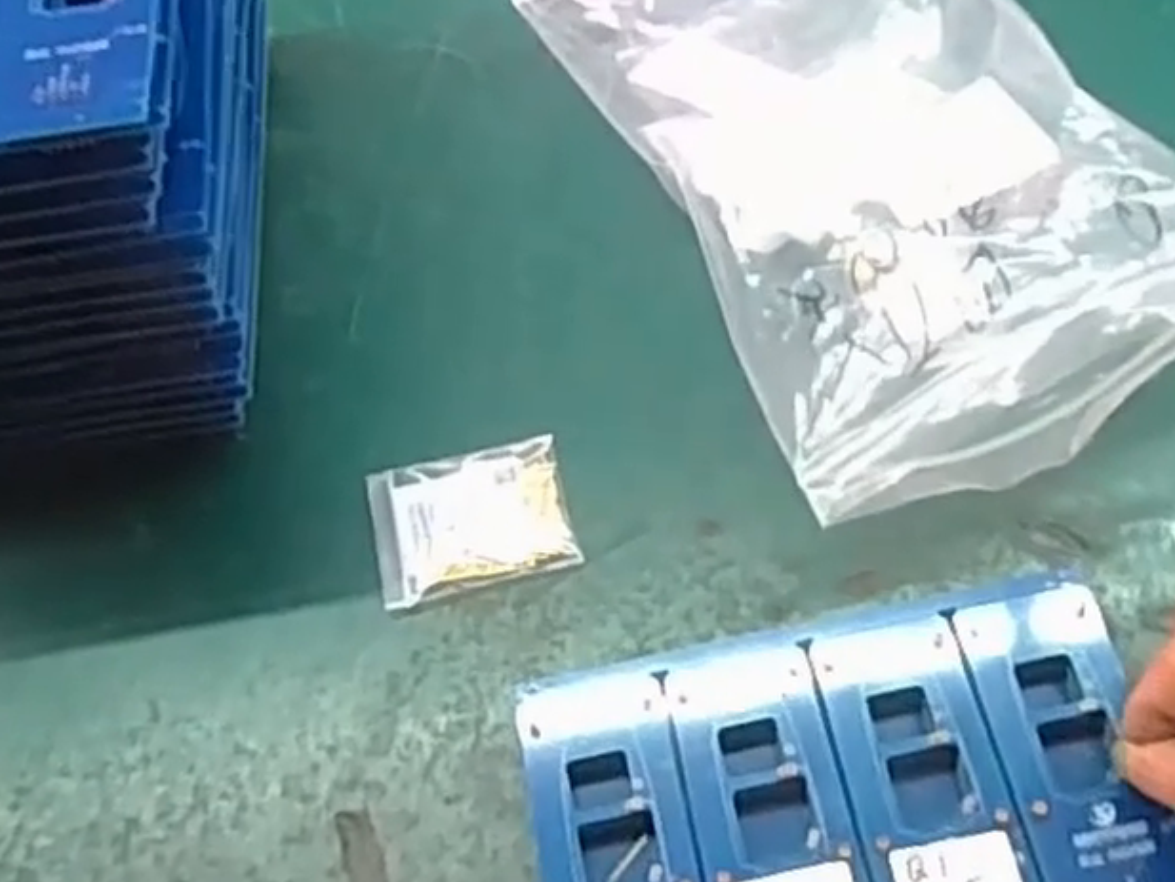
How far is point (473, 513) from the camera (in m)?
0.41
